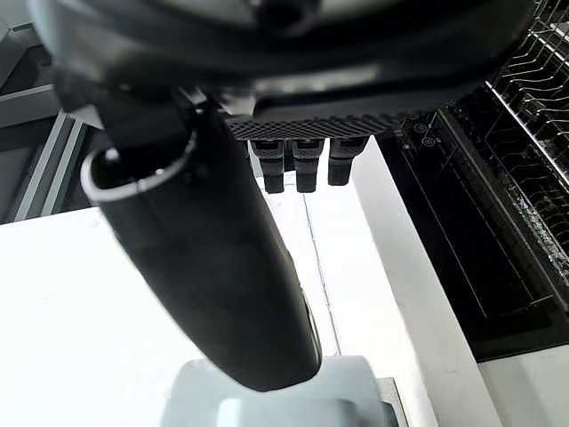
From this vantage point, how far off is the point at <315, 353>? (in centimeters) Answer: about 8.8 cm
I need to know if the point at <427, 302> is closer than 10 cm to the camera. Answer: no
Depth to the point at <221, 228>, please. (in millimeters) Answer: about 55 mm
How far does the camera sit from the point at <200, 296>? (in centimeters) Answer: about 6.1 cm
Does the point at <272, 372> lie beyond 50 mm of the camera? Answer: yes
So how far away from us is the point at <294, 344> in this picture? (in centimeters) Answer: about 7.8 cm
